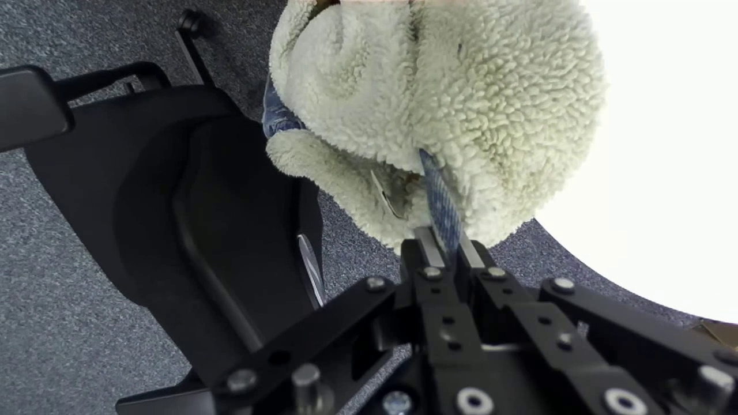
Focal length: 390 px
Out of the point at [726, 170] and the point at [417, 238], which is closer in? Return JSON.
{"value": "point at [417, 238]"}
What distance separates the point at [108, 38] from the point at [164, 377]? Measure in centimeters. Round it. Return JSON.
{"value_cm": 137}
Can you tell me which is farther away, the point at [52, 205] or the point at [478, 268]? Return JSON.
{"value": "point at [52, 205]"}
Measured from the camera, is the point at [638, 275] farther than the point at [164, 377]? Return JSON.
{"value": false}
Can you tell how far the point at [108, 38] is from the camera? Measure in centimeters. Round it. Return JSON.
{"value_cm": 108}
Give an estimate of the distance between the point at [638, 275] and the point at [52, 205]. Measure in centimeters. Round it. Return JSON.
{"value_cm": 162}
